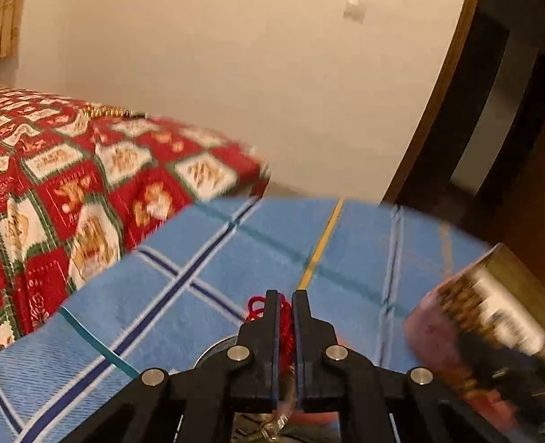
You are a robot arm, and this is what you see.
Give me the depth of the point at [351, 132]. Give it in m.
1.173m

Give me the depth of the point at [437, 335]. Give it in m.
0.168m

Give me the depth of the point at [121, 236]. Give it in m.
0.220m

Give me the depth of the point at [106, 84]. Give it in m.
1.321m

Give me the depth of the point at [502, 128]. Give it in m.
2.048m

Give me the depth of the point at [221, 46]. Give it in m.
1.094m

